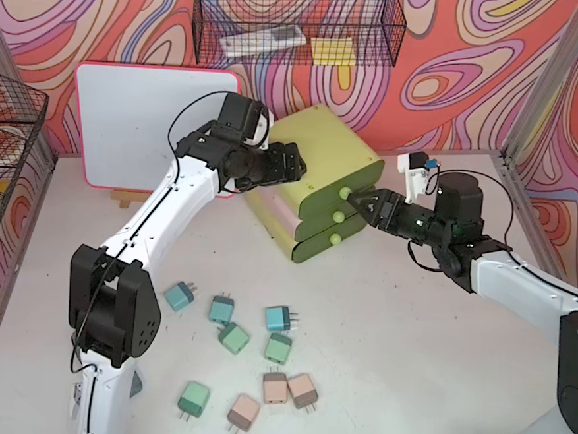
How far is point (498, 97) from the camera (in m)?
1.144
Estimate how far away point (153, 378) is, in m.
0.868
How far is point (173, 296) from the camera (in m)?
0.963
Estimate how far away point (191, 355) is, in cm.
91.3
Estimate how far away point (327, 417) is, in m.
0.836
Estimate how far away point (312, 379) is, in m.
0.864
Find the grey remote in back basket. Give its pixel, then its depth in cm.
(288, 34), 89.7 cm
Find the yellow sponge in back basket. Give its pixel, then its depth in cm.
(326, 47), 92.0 cm
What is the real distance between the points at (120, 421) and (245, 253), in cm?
46.3
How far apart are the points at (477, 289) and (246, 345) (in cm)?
43.3
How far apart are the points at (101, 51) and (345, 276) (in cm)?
71.0
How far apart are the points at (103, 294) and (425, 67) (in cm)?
86.0
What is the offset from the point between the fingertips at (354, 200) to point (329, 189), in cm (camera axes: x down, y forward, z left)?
-1.9, -1.0, 4.6
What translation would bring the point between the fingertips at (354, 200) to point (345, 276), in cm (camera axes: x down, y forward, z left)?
16.0, 13.8, -0.8
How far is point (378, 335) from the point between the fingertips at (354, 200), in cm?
26.8
